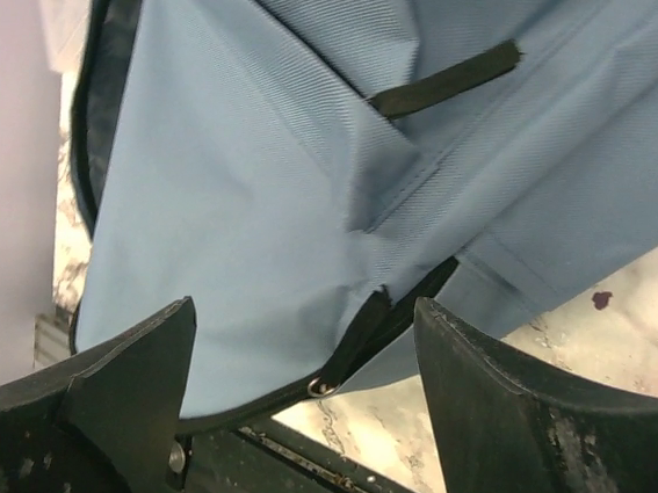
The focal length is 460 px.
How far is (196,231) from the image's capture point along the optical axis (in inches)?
9.34

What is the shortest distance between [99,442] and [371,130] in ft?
0.38

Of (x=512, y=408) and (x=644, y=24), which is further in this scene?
(x=644, y=24)

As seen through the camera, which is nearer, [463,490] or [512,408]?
[512,408]

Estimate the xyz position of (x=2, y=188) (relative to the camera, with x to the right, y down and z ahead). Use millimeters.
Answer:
(-439, -78, 598)

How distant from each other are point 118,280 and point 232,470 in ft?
0.75

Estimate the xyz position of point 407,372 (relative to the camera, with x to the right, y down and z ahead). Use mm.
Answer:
(36, 58, 207)

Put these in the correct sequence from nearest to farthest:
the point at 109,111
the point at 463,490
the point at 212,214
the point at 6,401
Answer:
the point at 6,401 < the point at 463,490 < the point at 212,214 < the point at 109,111

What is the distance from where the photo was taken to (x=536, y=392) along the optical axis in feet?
0.24

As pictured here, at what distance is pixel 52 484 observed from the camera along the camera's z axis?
7.0cm

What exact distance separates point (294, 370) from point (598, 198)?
141mm

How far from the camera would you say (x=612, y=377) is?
21.6cm

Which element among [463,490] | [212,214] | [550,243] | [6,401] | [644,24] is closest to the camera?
[6,401]

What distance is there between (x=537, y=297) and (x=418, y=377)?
0.366 feet

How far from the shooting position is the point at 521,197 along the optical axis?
16.4 cm

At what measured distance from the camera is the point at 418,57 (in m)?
0.15

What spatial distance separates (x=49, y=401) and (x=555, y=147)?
15.6 cm

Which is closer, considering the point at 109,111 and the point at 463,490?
the point at 463,490

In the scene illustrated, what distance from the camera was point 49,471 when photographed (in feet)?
0.23

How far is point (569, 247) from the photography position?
0.17 metres

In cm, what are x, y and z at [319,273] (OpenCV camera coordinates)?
(-0.4, 1.2, 20.1)

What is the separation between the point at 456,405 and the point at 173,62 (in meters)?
0.23

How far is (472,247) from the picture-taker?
173 millimetres
